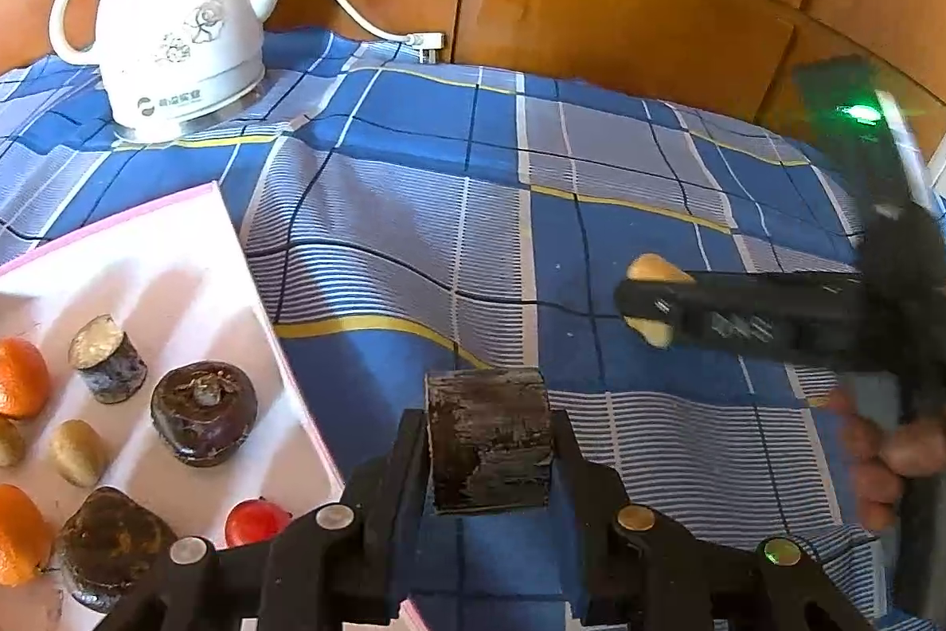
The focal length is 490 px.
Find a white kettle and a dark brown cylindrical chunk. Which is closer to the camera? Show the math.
White kettle: at (174, 59), depth ≈ 28.2 cm
Dark brown cylindrical chunk: at (490, 449), depth ≈ 10.0 cm
Depths: 10.0 < 28.2
Closer: dark brown cylindrical chunk
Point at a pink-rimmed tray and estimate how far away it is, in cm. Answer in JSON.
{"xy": [166, 250], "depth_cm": 24.0}
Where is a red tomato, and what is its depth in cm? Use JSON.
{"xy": [254, 525], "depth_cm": 13.9}
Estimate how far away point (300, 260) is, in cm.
23.5
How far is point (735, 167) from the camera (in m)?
0.429
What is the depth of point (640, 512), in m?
0.076
